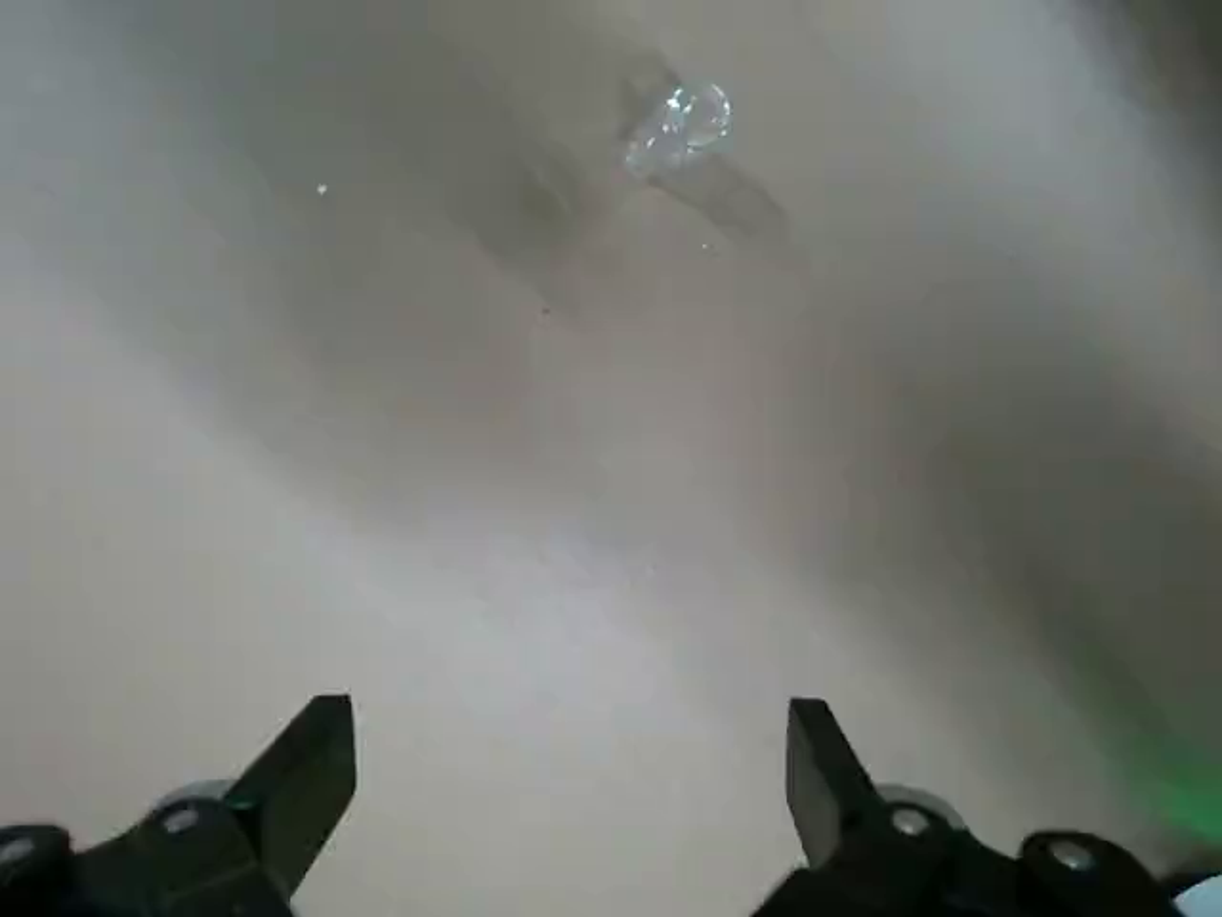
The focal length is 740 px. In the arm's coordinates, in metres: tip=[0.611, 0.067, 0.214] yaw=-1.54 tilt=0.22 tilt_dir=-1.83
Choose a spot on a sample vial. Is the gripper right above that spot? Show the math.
Sample vial: pixel (678, 128)
Going straight down, the gripper lands at: (514, 493)
Error right in the picture: about 0.082 m
Error up in the picture: about 0.171 m
Picture right, in the arm's axes = (cos(yaw), sin(yaw)) = (cos(-1.54), sin(-1.54)) = (0.031, -1.000)
Picture up, in the arm's axes = (-sin(yaw), cos(yaw)) = (1.000, 0.031)
Move = error right * picture right + error up * picture up = 0.082 * (0.031, -1.000) + 0.171 * (1.000, 0.031) = (0.174, -0.077) m
New position = tip + move = (0.611, 0.067) + (0.174, -0.077) = (0.785, -0.010) m
Length of the move = sqrt(0.174^2 + (-0.077)^2) = 0.190 m
Lined up (within 0.02 m)? 0.190 >= 0.02, so no
